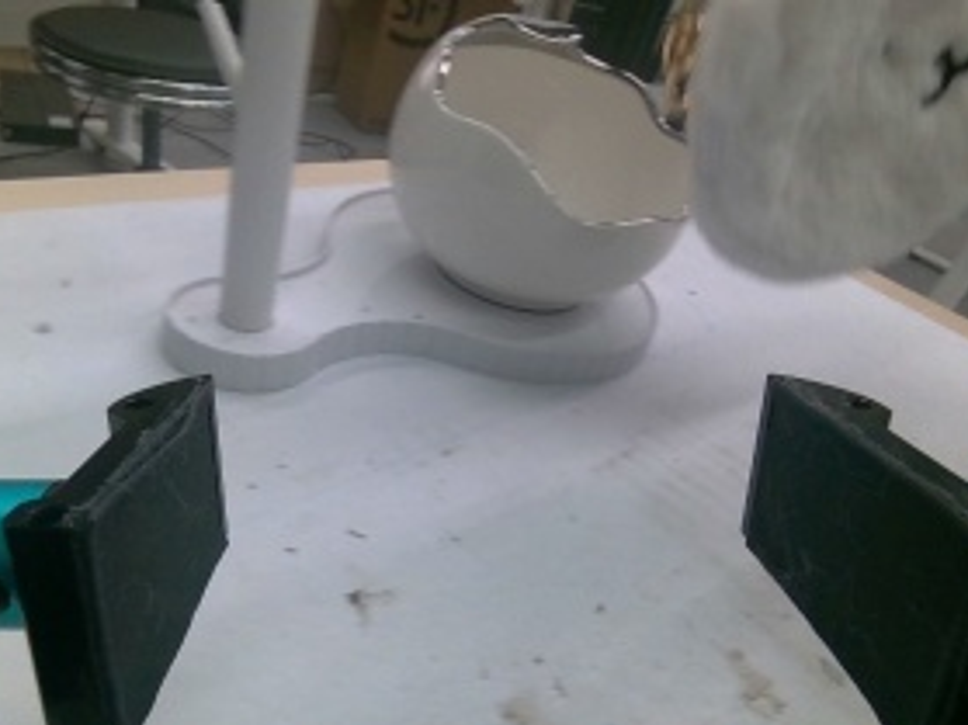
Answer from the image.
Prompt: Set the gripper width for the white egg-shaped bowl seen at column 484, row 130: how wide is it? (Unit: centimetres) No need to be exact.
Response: approximately 12 cm

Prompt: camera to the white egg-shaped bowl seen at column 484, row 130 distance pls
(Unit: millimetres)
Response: approximately 275 mm

